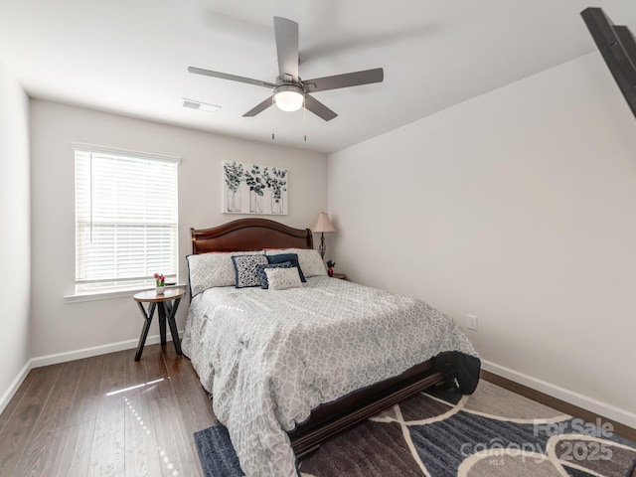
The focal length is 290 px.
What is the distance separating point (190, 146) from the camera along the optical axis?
3.45 metres

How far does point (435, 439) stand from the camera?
5.73 ft

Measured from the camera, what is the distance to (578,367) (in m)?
2.10

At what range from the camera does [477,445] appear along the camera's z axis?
1693 millimetres

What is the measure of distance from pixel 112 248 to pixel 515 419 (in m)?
3.87

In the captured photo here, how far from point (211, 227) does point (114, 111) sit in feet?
5.04

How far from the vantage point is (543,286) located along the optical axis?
89.4 inches

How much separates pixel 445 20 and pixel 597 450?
8.82ft

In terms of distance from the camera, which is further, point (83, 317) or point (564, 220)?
point (83, 317)

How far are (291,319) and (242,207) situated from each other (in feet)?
7.46

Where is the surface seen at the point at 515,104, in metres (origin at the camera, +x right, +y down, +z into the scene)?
(1.65, -1.12, 2.39)

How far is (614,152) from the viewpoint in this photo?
1925mm

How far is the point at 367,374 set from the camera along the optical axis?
175 centimetres

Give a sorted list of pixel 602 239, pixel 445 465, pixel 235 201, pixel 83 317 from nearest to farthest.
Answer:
pixel 445 465 < pixel 602 239 < pixel 83 317 < pixel 235 201

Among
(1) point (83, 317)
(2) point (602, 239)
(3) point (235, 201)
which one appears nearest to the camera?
(2) point (602, 239)

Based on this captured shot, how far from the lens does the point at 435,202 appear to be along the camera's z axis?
3.03 m

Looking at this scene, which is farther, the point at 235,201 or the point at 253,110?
the point at 235,201

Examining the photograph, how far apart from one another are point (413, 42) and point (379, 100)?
0.83m

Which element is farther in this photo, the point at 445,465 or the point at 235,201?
the point at 235,201

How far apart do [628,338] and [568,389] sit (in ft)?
1.87

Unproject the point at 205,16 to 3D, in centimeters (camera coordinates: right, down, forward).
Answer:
(-66, -130, 167)

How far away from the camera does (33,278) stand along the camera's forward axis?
2.69 meters

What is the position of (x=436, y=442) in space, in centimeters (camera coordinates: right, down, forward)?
(72, 123, 172)
